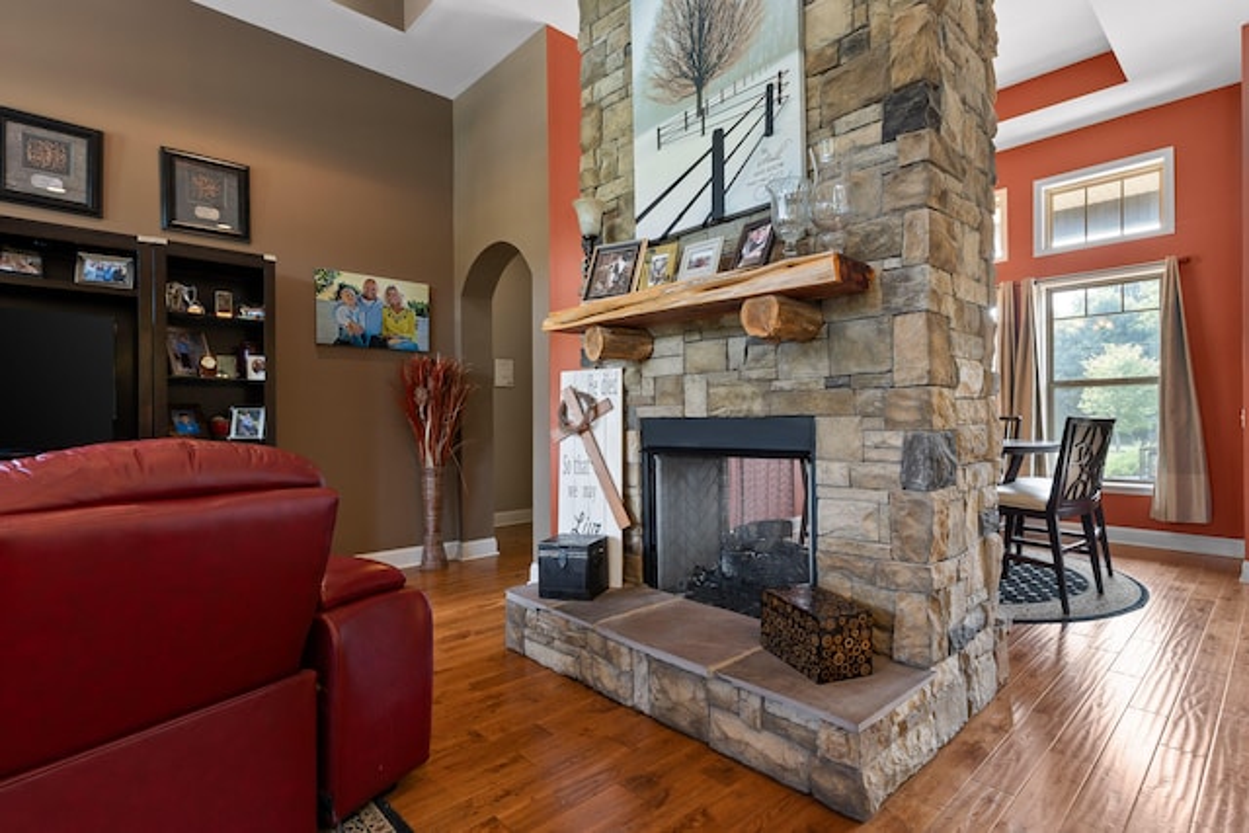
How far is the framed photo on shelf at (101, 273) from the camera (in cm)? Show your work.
Opposite edges: (74, 266), (135, 274)
Physical size: about 31.3 cm
Apparent size = sqrt((135 - 74)^2 + (274 - 266)^2) = 62 px
Focal length: about 620 px
Depth = focal length * physical size / apparent size = 620 * 31.3 / 62 = 313.0 cm
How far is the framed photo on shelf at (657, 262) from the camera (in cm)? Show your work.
Opposite edges: (660, 243), (660, 285)
Physical size: about 17.5 cm
Apparent size = 285 - 243 = 42 px
Depth = focal length * physical size / apparent size = 620 * 17.5 / 42 = 258.3 cm
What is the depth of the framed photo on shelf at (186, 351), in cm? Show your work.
Opposite edges: (185, 328), (185, 376)
Physical size: about 27.0 cm
Apparent size = 376 - 328 = 48 px
Depth = focal length * physical size / apparent size = 620 * 27.0 / 48 = 348.8 cm
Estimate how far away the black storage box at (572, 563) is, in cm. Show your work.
Opposite edges: (537, 567), (608, 567)
Physical size: about 29.2 cm
Apparent size = 608 - 537 = 71 px
Depth = focal length * physical size / apparent size = 620 * 29.2 / 71 = 255.0 cm
